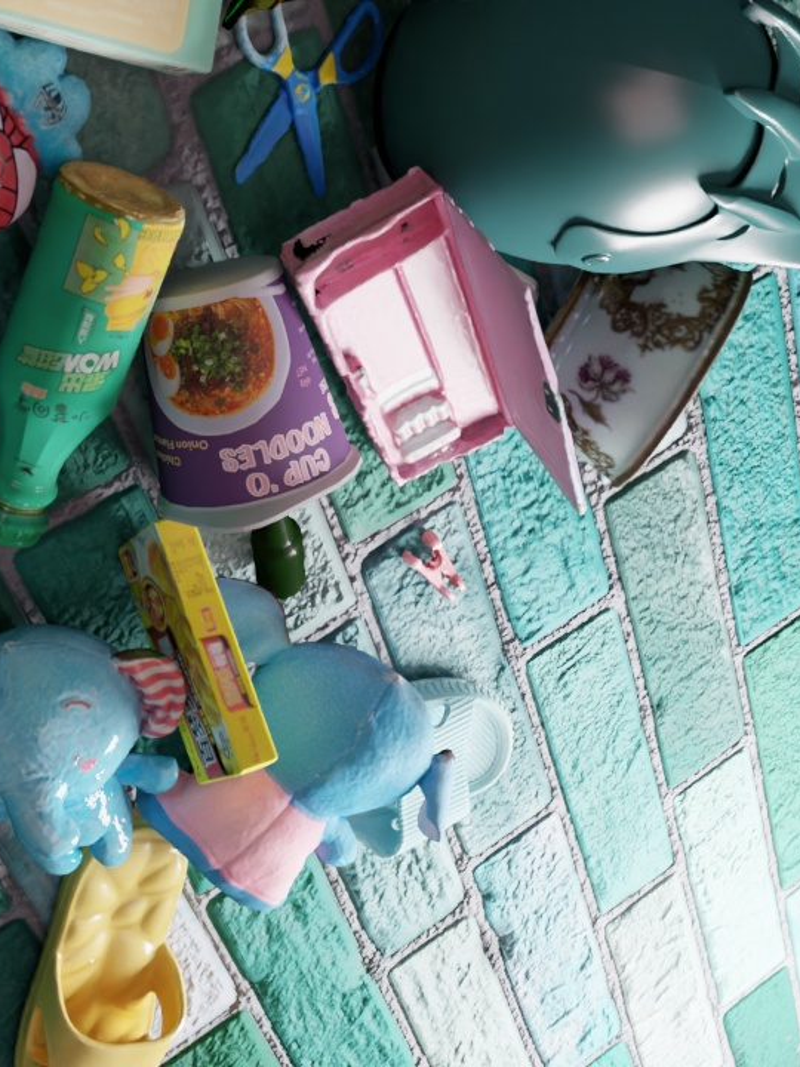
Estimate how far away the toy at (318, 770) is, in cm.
86.5
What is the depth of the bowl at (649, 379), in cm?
88.1
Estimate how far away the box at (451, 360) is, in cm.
77.3
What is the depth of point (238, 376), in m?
0.696
